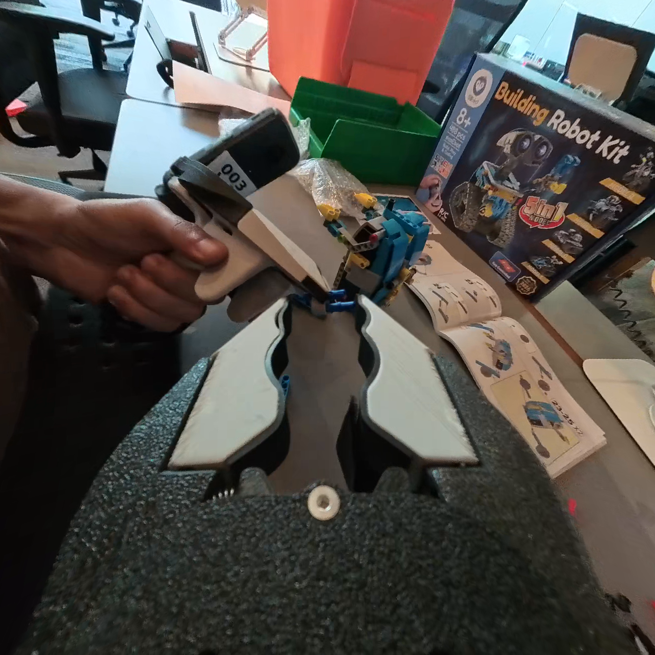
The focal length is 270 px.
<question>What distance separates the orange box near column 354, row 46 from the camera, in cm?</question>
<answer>55.1 centimetres or so.</answer>
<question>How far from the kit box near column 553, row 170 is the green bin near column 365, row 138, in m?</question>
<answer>Estimated: 0.293 metres.</answer>
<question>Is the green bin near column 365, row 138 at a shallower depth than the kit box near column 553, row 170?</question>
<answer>nope</answer>
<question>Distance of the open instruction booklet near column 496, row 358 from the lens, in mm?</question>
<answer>Estimated at 338 millimetres.</answer>
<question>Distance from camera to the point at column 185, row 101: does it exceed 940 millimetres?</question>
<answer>nope</answer>
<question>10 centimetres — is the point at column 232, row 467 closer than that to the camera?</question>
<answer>yep</answer>
